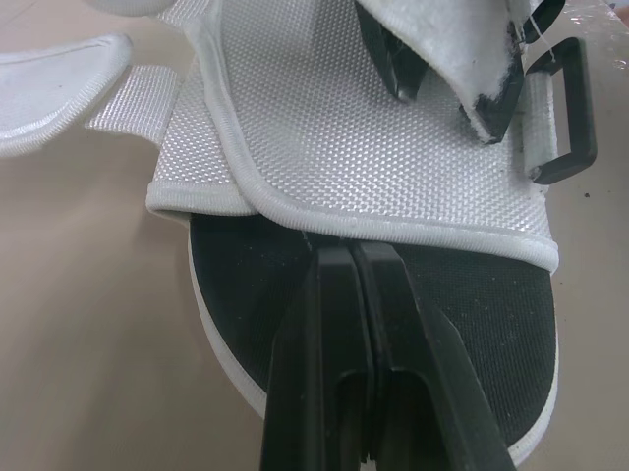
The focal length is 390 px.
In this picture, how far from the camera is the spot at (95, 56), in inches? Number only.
4.4
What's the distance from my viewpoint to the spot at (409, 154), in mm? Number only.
98
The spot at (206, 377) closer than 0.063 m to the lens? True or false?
false
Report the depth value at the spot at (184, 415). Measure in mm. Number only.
94
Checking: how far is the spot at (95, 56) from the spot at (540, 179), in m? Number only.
0.128
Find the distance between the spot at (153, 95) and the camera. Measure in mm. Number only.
109
